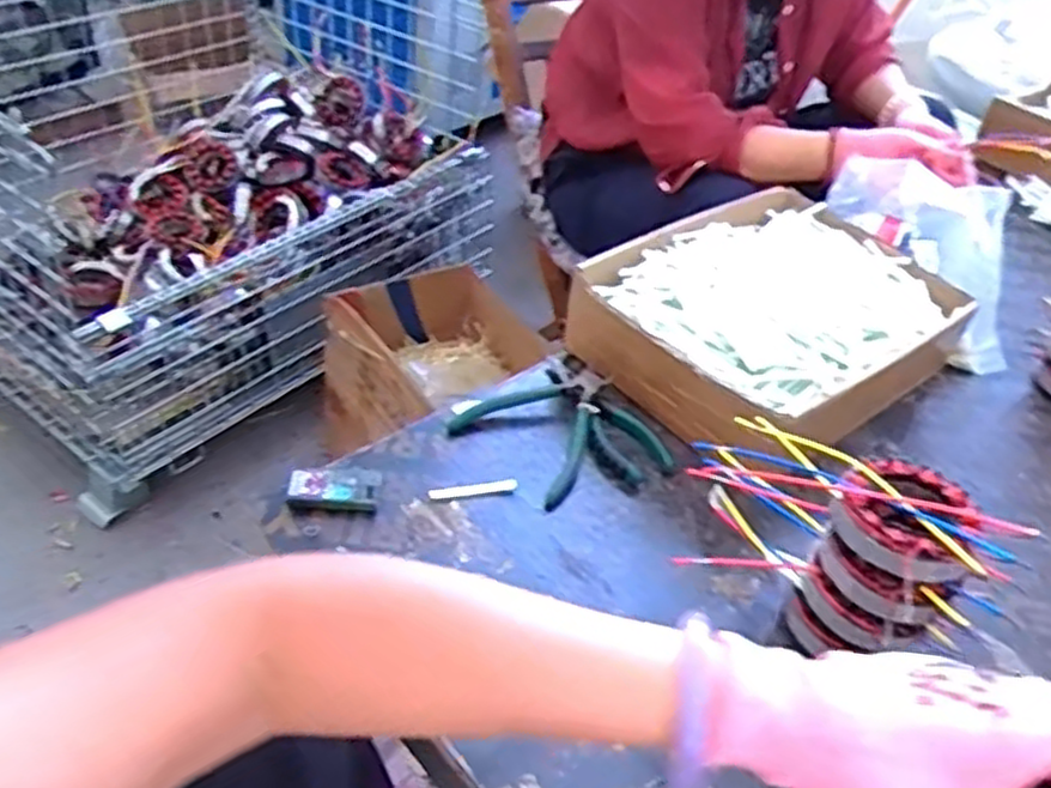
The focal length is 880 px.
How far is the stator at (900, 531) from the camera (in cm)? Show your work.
Endpoints: (831, 503), (971, 502)
Physical size ≈ 8.9 cm
Size in the image = √((971 - 831)² + (503 - 502)²) = 140 px
Distance = focal length × physical size / size in the image = 880 × 8.9 / 140 = 55.9 cm
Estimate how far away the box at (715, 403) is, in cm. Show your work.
Endpoints: (566, 312), (976, 312)
Physical size ≈ 38.2 cm
Size in the image = 976 - 566 = 410 px
Distance = focal length × physical size / size in the image = 880 × 38.2 / 410 = 82.0 cm
